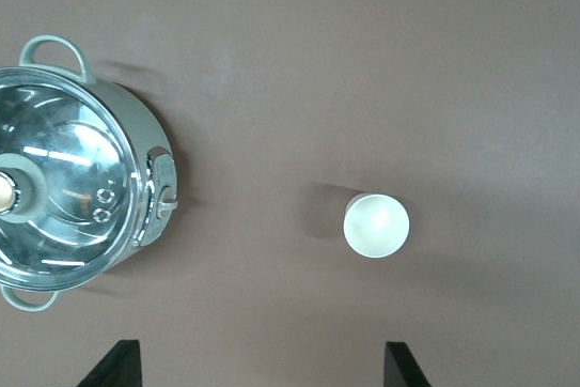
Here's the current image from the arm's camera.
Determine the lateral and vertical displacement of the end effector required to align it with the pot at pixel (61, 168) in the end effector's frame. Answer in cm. left 26.9 cm and up 8.0 cm
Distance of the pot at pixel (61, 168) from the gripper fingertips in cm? 44.7 cm
